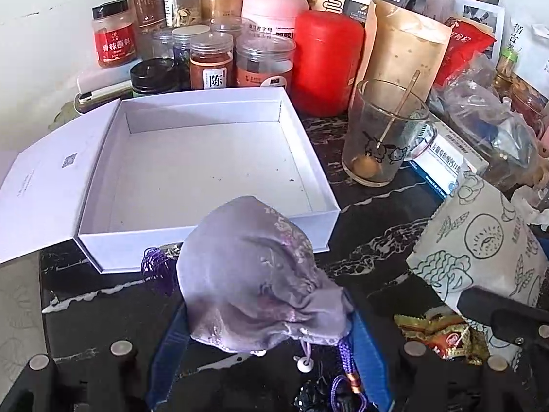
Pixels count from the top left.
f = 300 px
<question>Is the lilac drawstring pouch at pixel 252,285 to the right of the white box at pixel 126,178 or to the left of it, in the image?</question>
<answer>Right.</answer>
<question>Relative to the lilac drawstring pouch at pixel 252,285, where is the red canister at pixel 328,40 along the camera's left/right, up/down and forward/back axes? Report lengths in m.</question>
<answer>Right: 0.086 m, up: 0.252 m, forward: 0.260 m.</answer>
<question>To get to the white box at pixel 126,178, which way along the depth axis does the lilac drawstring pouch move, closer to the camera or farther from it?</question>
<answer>Farther.</answer>
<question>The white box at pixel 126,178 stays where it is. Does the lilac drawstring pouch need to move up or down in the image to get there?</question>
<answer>Up.</answer>
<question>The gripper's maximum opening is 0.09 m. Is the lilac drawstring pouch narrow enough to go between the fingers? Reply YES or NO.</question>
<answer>YES.</answer>
